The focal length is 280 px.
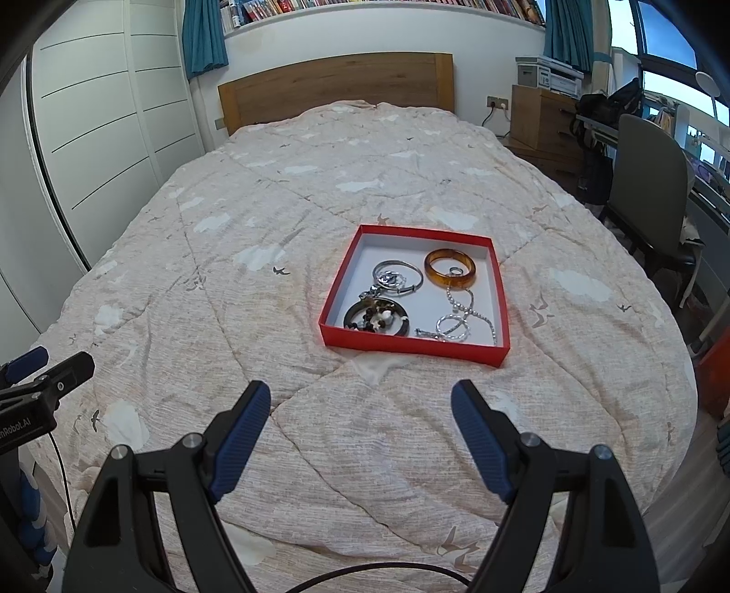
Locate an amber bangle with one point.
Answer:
(451, 268)

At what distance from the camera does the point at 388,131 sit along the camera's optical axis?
104.1 cm

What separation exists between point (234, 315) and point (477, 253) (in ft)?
1.21

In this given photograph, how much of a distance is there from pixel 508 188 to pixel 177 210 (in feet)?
3.16

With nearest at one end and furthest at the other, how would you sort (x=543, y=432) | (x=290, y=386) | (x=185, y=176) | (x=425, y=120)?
(x=543, y=432), (x=290, y=386), (x=185, y=176), (x=425, y=120)

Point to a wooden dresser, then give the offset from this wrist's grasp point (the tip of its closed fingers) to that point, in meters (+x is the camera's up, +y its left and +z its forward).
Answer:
(541,119), offset (1.160, -1.075, 0.998)

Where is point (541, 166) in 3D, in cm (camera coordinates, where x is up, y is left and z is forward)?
(89.5, -114.5, 134.5)

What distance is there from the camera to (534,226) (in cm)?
45.8

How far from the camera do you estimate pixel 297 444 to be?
23.7 cm

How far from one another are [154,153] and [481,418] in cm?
187.2

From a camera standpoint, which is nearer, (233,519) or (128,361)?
(233,519)

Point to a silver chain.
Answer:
(456, 319)

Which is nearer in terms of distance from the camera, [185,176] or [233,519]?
[233,519]

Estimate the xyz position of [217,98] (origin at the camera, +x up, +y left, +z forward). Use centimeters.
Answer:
(151.4, 104.0, 140.9)

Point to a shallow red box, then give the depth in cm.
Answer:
[340, 292], 35.4 cm

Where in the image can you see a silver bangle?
(398, 275)

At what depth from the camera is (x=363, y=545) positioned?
0.554 feet

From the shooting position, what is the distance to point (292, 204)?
594 mm

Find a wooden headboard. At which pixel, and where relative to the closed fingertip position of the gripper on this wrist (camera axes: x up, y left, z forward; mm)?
(338, 87), offset (1438, 147, 1246)

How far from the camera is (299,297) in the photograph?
1.218 feet

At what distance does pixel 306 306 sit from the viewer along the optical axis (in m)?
0.36

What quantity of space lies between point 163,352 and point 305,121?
1352 mm

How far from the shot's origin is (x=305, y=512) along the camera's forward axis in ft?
0.63
